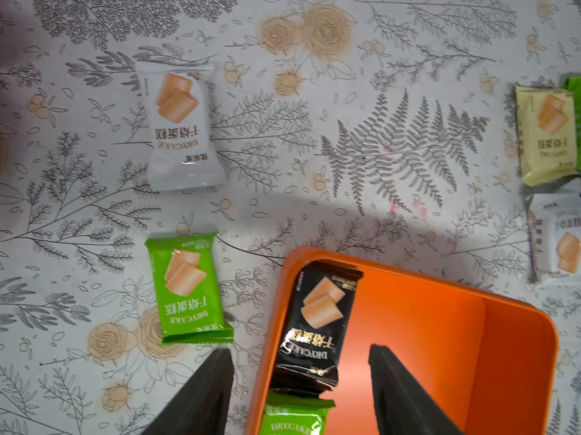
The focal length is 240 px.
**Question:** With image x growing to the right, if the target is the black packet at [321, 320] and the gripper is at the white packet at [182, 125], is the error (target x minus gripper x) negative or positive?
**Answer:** positive

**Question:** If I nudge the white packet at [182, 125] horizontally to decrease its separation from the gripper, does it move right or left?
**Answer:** right

